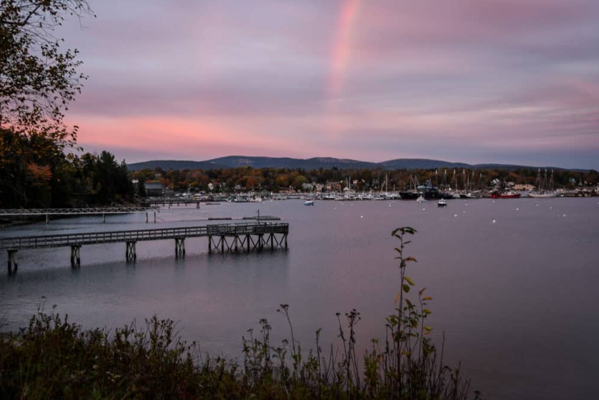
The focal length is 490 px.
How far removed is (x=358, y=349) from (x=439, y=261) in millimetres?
26840

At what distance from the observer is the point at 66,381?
297 inches

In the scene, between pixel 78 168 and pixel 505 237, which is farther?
pixel 505 237

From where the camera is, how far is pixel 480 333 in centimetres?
2190

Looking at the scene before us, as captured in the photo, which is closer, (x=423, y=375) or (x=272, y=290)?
(x=423, y=375)

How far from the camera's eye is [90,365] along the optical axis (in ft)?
34.4

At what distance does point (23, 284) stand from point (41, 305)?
23.3ft

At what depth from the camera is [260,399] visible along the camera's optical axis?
26.8 feet

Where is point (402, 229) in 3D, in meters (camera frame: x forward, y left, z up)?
(6.04, -1.27, -0.36)

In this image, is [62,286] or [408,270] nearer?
[62,286]

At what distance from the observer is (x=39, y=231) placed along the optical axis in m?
69.0

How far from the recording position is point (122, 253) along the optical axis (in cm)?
4859

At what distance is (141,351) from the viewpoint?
10.0 m

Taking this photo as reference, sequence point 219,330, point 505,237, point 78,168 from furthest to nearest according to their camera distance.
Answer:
point 505,237, point 219,330, point 78,168

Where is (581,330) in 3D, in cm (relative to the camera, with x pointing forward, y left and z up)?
(2247, -1291, -598)

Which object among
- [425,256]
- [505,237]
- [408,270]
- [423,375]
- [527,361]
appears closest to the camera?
[423,375]

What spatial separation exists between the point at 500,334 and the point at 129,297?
64.7 feet

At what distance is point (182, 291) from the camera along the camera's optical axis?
30139 millimetres

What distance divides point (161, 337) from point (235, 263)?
3156cm

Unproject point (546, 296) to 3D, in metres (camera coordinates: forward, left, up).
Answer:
(29.82, -15.01, -5.84)

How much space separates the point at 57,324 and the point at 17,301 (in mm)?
16692

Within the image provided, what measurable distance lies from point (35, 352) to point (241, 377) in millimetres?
5753

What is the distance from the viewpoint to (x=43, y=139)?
44.3 ft
